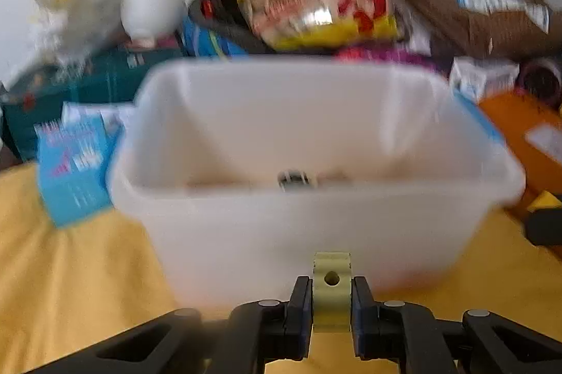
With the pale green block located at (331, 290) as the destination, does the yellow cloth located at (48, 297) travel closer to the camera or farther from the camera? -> Closer.
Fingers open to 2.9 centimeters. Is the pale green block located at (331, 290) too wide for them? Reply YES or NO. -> NO.
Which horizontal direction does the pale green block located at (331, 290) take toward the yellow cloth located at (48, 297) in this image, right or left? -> Left.
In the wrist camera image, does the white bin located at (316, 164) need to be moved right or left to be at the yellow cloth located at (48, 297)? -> Left.
